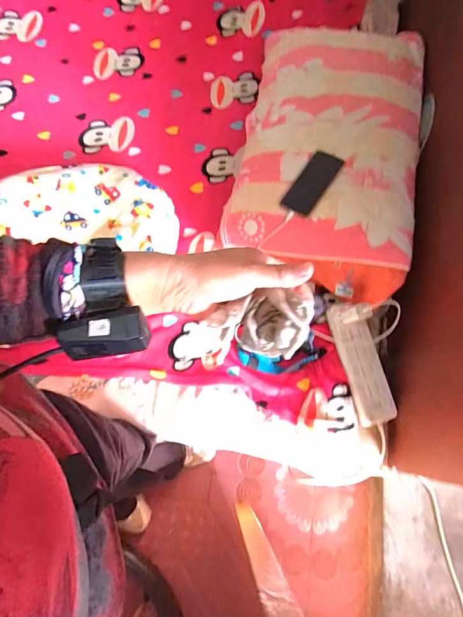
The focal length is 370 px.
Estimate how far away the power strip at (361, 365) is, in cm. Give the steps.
Endpoints: (346, 303), (375, 425)
Physical size ≈ 27.7 cm
Apparent size = √((375 - 346)² + (425 - 303)²) = 125 px
Depth = focal length · physical size / apparent size = 370 · 27.7 / 125 = 82.0 cm
